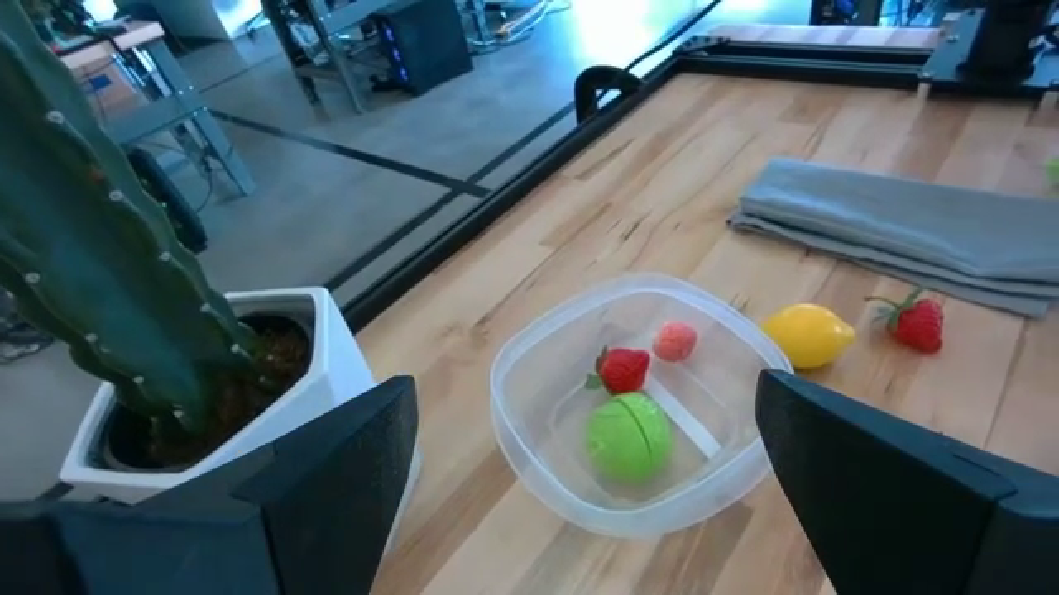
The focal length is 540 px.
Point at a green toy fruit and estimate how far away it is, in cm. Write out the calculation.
Position in the image: (631, 432)
Opposite edges: (630, 394), (630, 481)
Apparent span = 481 - 394 = 87 px
Actual span ~ 5.1 cm
Distance = focal length * actual span / apparent span = 540 * 5.1 / 87 = 31.7 cm
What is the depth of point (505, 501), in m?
0.346
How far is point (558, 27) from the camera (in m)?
4.170
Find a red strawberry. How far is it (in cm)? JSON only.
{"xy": [914, 316], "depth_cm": 35.2}
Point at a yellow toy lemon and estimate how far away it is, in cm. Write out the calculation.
Position in the image: (806, 329)
Opposite edges: (790, 306), (833, 359)
Apparent span = sqrt((833 - 790)**2 + (359 - 306)**2) = 68 px
Actual span ~ 4.3 cm
Distance = focal length * actual span / apparent span = 540 * 4.3 / 68 = 34.1 cm
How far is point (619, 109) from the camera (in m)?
0.710
